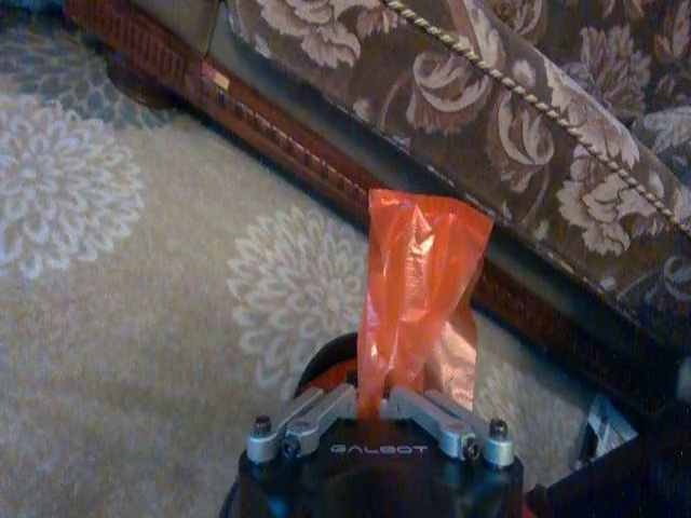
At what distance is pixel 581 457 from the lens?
0.910m

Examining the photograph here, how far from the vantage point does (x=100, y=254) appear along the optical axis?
56.7cm

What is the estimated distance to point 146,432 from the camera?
1.548ft

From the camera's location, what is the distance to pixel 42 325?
476mm

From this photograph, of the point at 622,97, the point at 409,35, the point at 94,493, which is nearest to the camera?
the point at 94,493

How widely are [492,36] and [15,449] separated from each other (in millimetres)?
803

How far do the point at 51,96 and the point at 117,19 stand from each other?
17.0 cm

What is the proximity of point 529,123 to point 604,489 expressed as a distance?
0.483 m

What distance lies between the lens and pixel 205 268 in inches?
25.68

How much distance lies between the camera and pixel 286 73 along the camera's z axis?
2.091 feet

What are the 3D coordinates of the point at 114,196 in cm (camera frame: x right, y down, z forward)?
(-43.0, -9.0, 63.5)

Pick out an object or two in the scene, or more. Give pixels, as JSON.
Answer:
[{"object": "garbage bag", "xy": [416, 287]}]

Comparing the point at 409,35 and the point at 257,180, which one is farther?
the point at 257,180

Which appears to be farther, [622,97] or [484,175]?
[622,97]

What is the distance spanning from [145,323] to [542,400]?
96.2 cm

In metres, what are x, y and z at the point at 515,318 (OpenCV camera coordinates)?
(0.428, 0.110, 0.913)

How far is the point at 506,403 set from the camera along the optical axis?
2.877ft

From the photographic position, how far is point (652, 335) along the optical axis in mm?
784
